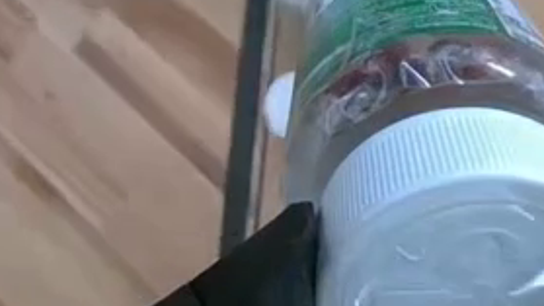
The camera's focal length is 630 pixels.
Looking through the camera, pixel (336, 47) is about 127 mm away.
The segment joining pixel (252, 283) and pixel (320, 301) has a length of 23 mm.
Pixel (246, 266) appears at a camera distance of 83 mm.
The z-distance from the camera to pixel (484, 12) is 120 mm.
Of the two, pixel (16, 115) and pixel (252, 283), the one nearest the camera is pixel (252, 283).
